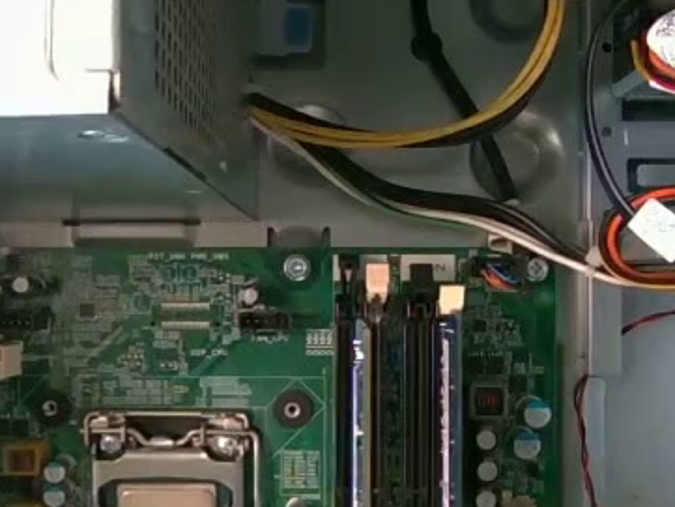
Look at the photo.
Am I right that the surface at column 197, row 173 is closer to the camera than the surface at column 638, row 283, or not?
Answer:
Yes.
Am I right that the surface at column 457, row 130 is closer to the camera than the surface at column 646, row 122, or not?
Answer:
Yes.
Am I right that the surface at column 204, row 178 is closer to the camera than the surface at column 477, row 478, or not?
Answer:
Yes.
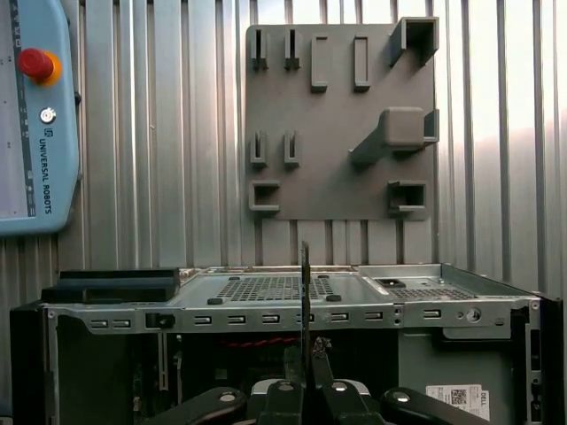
Am I right that the surface at column 286, row 163 is closer to the camera than the surface at column 332, row 386, or not?
Answer:
No.
Am I right that the surface at column 456, row 158 is closer to the camera than the surface at column 370, row 318, or not?
Answer:
No.
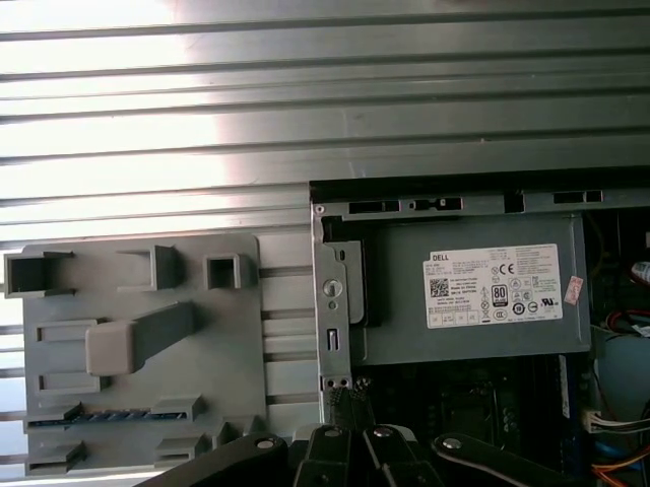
Am I right that the surface at column 52, row 56 is closer to the camera than the surface at column 105, row 342, or not?
Answer:
No.
